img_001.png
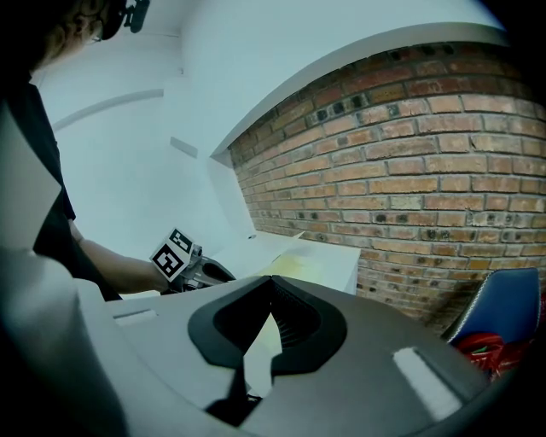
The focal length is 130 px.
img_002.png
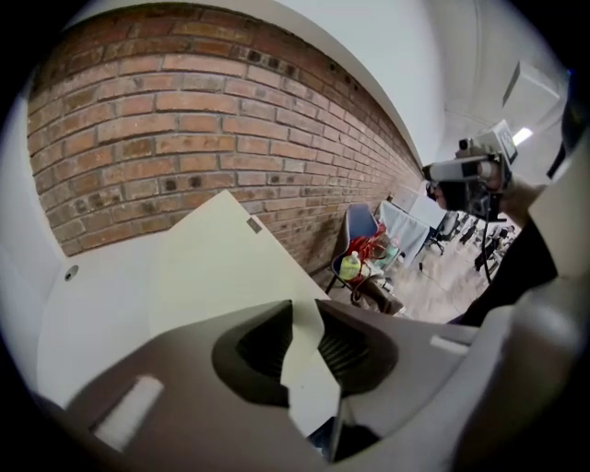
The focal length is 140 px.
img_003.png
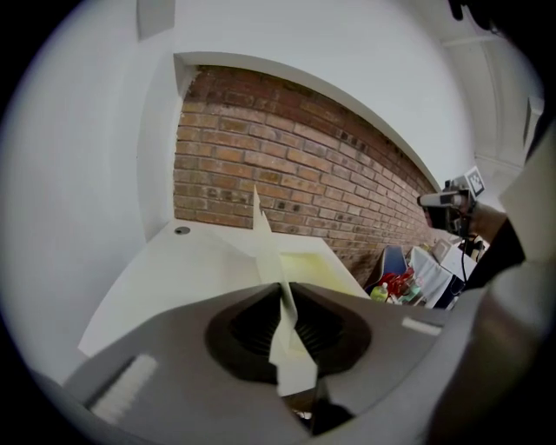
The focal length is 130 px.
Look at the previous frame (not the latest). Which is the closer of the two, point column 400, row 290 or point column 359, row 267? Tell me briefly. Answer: Closer: point column 359, row 267
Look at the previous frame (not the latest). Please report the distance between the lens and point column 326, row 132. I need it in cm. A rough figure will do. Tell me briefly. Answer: I'd say 54 cm.
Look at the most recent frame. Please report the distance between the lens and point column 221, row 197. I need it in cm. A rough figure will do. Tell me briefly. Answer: Estimated at 56 cm.
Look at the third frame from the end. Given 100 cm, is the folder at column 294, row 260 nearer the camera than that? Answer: yes
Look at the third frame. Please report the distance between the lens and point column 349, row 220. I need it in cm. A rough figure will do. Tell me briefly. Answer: Somewhere near 76 cm.
